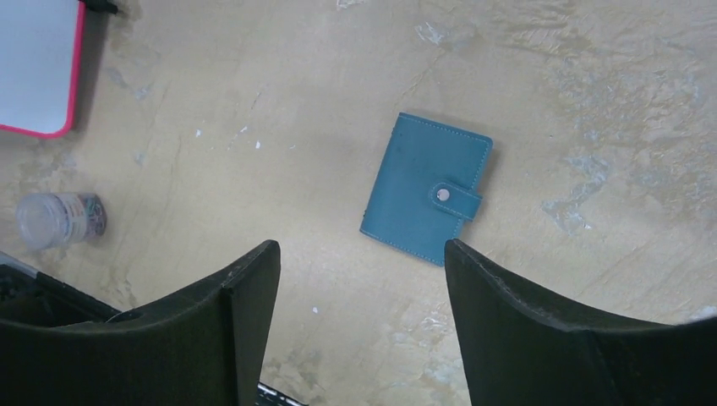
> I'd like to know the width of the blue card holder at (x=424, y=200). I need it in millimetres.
83 millimetres
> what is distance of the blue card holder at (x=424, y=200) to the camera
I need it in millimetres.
288 millimetres
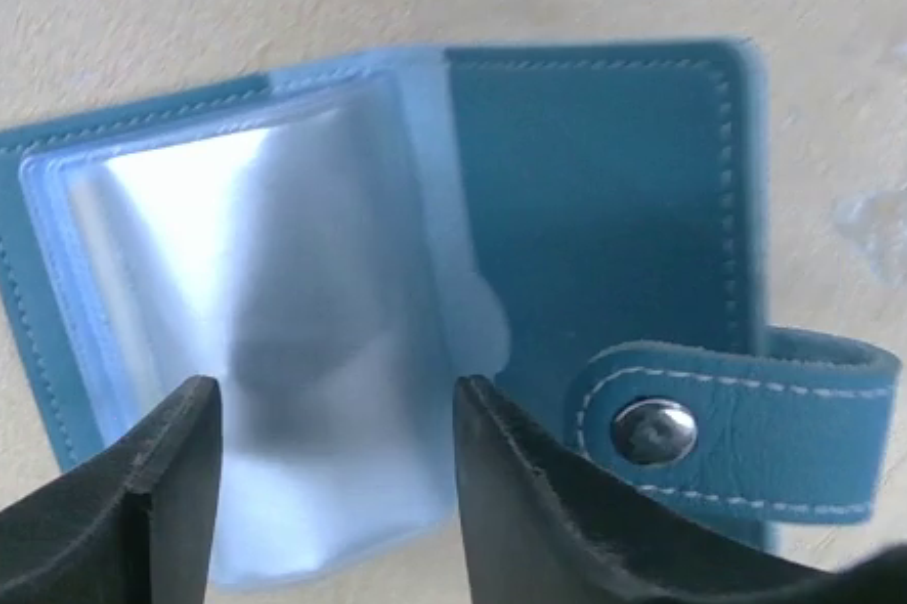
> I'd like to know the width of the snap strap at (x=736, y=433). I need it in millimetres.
23 millimetres
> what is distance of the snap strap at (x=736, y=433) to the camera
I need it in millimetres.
121 millimetres
